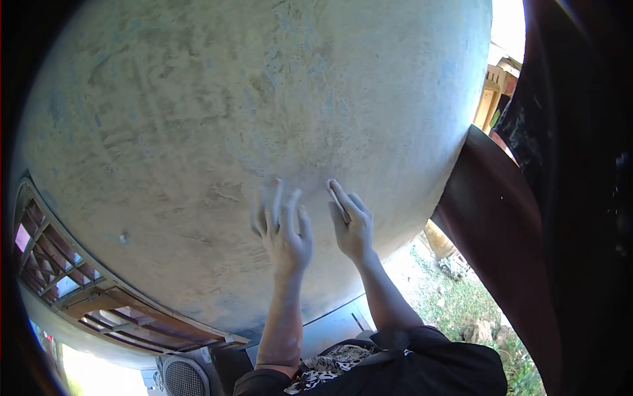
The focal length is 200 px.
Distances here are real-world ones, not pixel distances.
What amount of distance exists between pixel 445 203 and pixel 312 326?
46.68 inches

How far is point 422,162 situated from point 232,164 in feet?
1.646

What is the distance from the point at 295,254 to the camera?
13.27 inches

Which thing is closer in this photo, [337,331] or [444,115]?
[444,115]

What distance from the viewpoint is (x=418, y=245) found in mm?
2476

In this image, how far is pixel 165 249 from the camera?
30.2 centimetres

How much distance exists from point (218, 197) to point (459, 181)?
0.883m

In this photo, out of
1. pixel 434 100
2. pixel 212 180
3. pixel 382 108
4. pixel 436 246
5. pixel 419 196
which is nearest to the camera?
pixel 212 180

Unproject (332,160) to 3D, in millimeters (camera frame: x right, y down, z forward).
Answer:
(22, -81, 368)

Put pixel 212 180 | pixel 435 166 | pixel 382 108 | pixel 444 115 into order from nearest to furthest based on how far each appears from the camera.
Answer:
pixel 212 180
pixel 382 108
pixel 444 115
pixel 435 166

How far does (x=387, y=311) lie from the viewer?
1.165ft

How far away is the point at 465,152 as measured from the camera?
647 millimetres

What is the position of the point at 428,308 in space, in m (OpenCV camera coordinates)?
(1.246, 1.208, 1.874)

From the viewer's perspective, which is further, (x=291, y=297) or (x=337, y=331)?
(x=337, y=331)

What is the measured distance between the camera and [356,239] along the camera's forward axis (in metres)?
0.368

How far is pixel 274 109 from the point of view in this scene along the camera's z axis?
0.250 meters

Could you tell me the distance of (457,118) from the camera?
474 millimetres

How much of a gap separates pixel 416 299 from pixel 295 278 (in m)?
2.225

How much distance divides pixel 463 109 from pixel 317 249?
0.627 meters

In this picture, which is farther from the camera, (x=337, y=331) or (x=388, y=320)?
(x=337, y=331)

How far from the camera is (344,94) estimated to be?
0.284m

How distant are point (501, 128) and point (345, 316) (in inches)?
58.22

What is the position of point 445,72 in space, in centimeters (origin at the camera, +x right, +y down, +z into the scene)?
(29.6, -31.4, 33.6)
